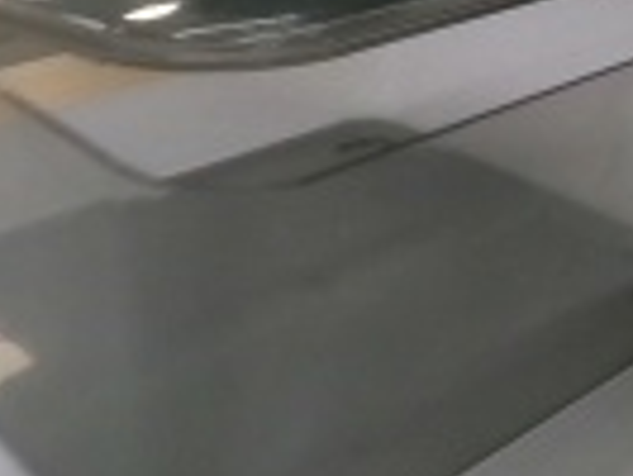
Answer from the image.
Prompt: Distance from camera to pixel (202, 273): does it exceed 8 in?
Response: no

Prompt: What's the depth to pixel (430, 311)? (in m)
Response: 0.205 m

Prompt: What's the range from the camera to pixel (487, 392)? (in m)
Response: 0.237 m

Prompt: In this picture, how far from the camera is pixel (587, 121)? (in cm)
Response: 21.5 cm

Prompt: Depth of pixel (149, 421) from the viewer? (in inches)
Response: 7.2 in

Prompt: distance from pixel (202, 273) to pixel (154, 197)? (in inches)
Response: 0.6 in

